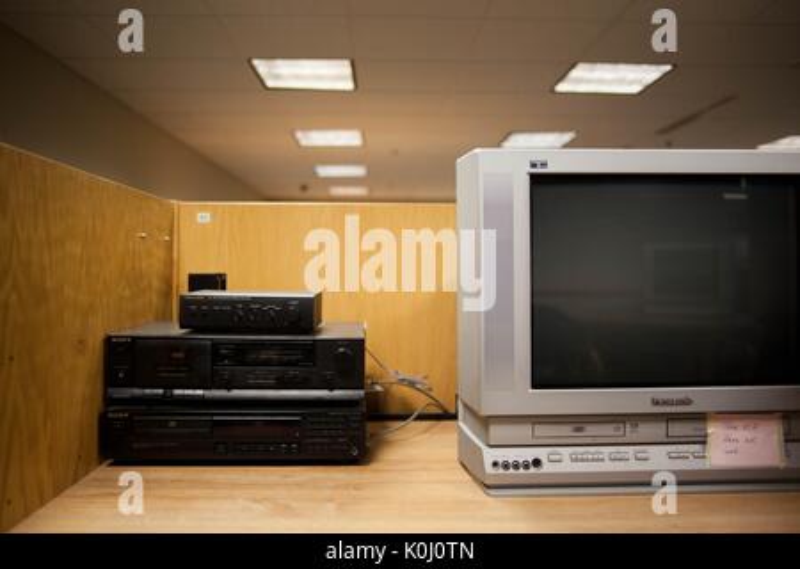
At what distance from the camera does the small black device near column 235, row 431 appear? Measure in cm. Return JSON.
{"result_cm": 108.6}
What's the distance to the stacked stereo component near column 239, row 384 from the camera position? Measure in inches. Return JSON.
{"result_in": 43.4}
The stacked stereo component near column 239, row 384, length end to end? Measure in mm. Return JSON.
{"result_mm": 427}
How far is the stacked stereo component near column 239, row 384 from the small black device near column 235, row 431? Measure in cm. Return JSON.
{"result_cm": 7.5}
